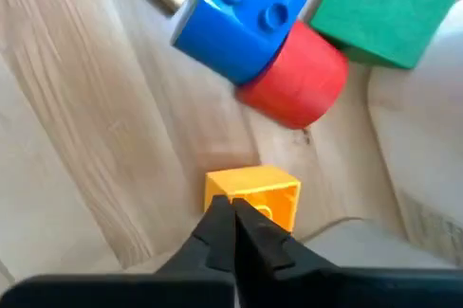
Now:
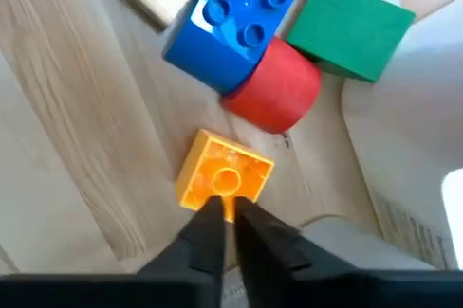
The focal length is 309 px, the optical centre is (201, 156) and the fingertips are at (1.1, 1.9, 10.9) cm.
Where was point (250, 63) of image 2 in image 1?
[271, 50]
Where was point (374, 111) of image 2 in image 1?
[408, 105]
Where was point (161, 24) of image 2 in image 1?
[172, 6]
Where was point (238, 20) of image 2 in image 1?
out of view
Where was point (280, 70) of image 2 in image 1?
[303, 58]
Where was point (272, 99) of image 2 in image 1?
[293, 91]
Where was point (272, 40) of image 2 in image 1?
[295, 24]
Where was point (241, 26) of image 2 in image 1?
[262, 5]
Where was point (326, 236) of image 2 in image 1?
[347, 239]
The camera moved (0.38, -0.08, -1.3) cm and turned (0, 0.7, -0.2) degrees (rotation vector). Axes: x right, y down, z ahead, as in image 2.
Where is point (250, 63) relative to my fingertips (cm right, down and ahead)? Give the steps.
Match in image 1: (271, 50)
Lens distortion: small
Without the rotation = (271, 50) rotated by (0, -0.7, 0.2) degrees = (267, 51)
Parallax in x = 267 - 250 = 17 px
Pixels from centre = 267 - 201 = 66 px
Depth = (focal length * move right - pixels from centre * move ahead) / parallax = (309 * 0.38 - 66 * (-1.3)) / 17 = (117.42 - (-85.8)) / 17 = 203.22 / 17 = 12.0 cm
Right of the camera = (x - centre x) * depth / focal length = (250 - 201) * 12.0 / 309 = 1.9 cm
Down from the camera = (y - centre y) * depth / focal length = (63 - 156) * 12.0 / 309 = -3.6 cm
Offset = (right, down, depth) - fingertips = (1.9, -3.6, 12.0) - (1.1, 1.9, 10.9) = (0.8, -5.5, 1.1) cm
Between the fingers? no
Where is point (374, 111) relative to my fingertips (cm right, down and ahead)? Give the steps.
Match in image 1: (408, 105)
Lens distortion: small
Without the rotation = (408, 105) rotated by (0, -0.7, 0.2) degrees = (403, 106)
Parallax in x = 403 - 374 = 29 px
Pixels from centre = 403 - 201 = 202 px
Depth = (focal length * move right - pixels from centre * move ahead) / parallax = (309 * 0.38 - 202 * (-1.3)) / 29 = (117.42 - (-262.6)) / 29 = 380.02 / 29 = 13.1 cm
Right of the camera = (x - centre x) * depth / focal length = (374 - 201) * 13.1 / 309 = 7.3 cm
Down from the camera = (y - centre y) * depth / focal length = (111 - 156) * 13.1 / 309 = -1.9 cm
Offset = (right, down, depth) - fingertips = (7.3, -1.9, 13.1) - (1.1, 1.9, 10.9) = (6.2, -3.8, 2.2) cm
Between the fingers? no
